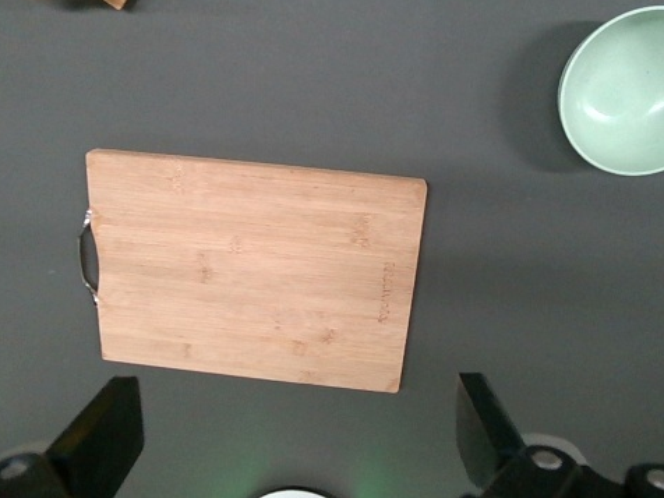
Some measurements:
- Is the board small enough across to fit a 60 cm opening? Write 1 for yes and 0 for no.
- 1
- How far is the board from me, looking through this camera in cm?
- 54.8 cm
